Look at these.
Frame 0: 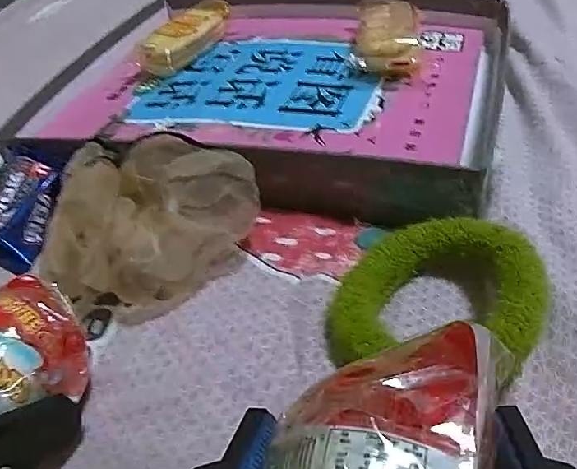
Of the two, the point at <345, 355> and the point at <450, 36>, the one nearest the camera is the point at <345, 355>.
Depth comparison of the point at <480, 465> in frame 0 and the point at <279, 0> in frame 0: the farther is the point at <279, 0> in frame 0.
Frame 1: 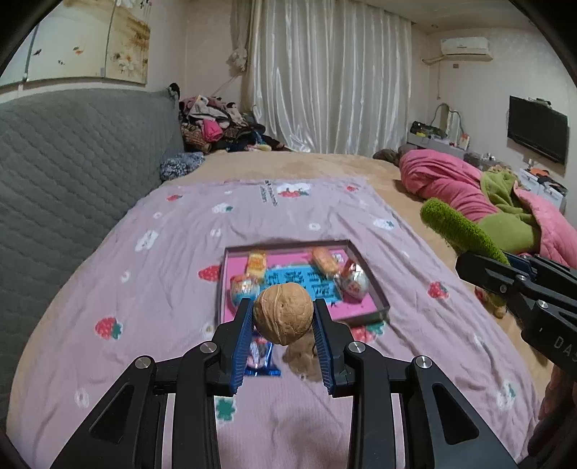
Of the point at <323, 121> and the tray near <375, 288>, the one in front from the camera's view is the tray near <375, 288>.
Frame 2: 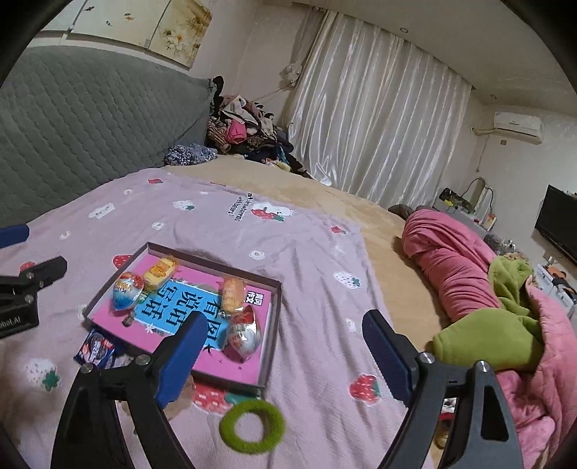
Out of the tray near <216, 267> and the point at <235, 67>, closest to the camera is the tray near <216, 267>.
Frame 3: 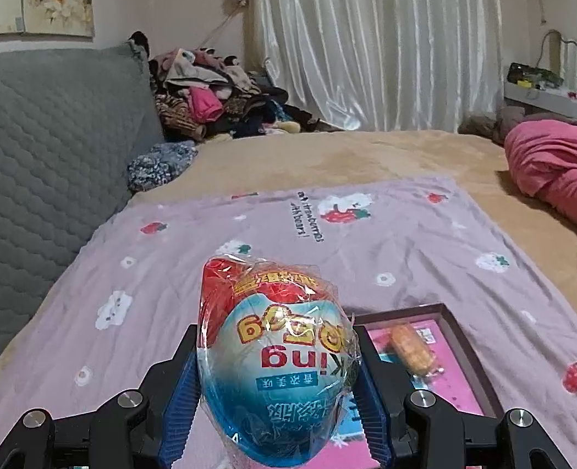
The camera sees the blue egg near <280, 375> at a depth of 3.4 inches.
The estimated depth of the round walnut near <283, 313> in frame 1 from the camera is 4.1 inches.
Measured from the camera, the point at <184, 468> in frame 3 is 12.0 inches away.
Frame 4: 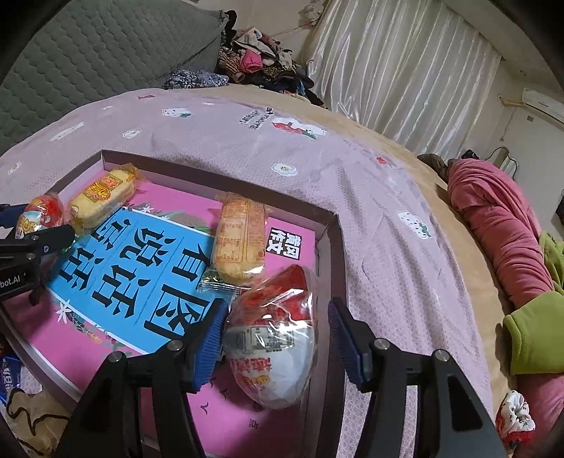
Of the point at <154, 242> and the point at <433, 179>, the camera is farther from the point at <433, 179>.
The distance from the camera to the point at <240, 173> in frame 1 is 43.1 inches.
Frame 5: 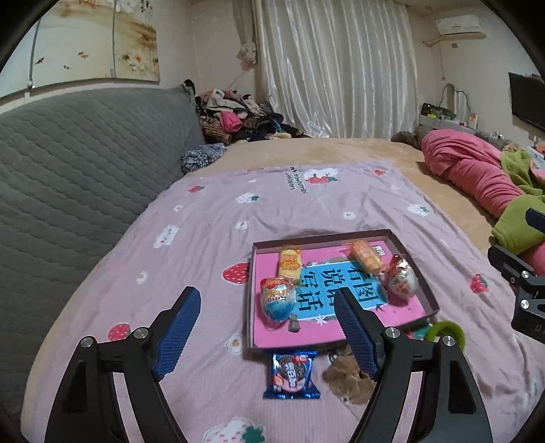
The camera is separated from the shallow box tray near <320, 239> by 17.1 inches.
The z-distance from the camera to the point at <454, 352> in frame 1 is 11.1 inches.
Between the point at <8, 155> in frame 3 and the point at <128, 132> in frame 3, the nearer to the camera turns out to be the point at <8, 155> in frame 3.
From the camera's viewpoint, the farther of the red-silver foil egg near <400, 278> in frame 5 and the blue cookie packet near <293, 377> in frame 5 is the red-silver foil egg.
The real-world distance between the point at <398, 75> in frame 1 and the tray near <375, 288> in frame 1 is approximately 127.6 inches.
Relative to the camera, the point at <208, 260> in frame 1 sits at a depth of 19.9 inches.
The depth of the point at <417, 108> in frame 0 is 11.0 inches.
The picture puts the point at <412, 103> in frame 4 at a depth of 65.8 inches.
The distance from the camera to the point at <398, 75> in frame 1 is 81.6 inches.
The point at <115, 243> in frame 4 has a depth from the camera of 5.8 inches.
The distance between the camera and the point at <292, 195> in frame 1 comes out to 32.2 inches.
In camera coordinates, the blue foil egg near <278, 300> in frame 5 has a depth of 11.5 inches.
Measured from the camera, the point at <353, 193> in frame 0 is 8.7 inches away.
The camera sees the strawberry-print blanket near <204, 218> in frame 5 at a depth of 22.6 inches.
